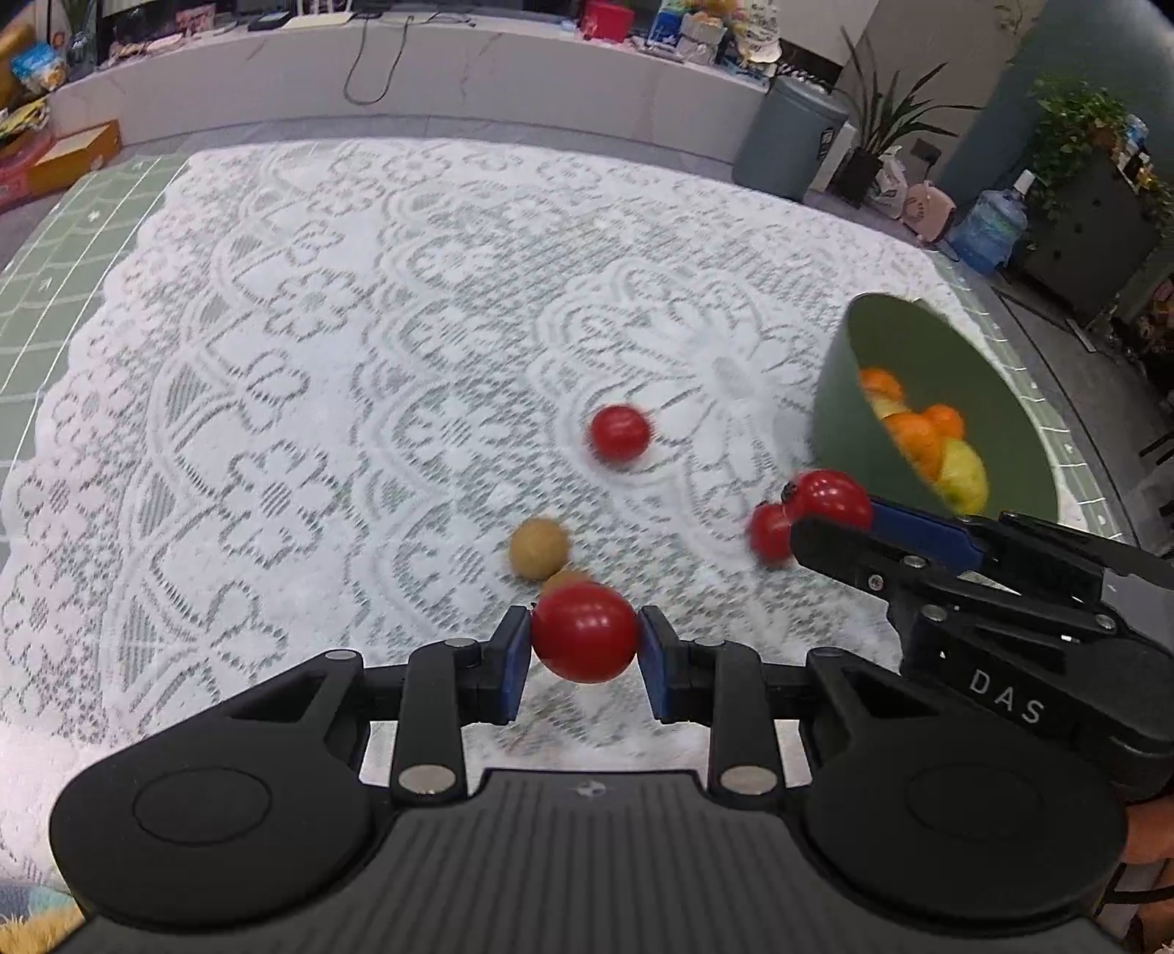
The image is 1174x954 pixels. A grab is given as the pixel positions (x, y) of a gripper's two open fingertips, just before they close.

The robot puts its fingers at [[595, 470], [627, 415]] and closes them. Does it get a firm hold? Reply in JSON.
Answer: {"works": true}

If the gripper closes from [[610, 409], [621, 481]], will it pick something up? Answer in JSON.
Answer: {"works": true}

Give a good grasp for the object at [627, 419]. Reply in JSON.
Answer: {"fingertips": [[556, 451], [668, 437]]}

